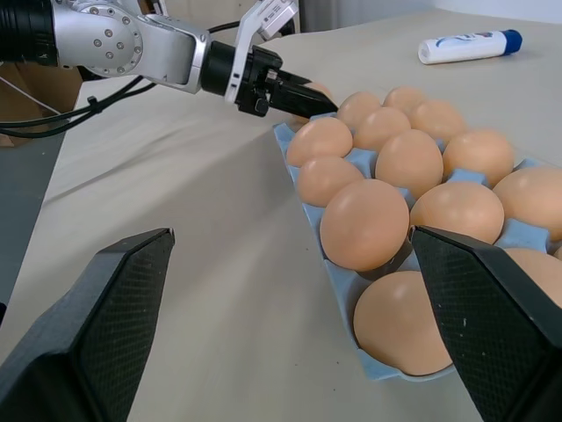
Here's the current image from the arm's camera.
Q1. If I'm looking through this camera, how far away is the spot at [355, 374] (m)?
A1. That's 0.156 meters.

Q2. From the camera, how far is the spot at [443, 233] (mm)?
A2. The camera is 93 millimeters from the spot at [443, 233].

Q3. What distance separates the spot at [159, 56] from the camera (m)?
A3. Somewhere near 0.302 meters.

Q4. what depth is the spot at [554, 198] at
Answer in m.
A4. Estimated at 0.169 meters.

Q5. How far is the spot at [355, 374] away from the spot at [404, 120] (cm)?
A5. Just about 17.7 centimeters.

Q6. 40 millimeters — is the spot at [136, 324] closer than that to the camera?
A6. no

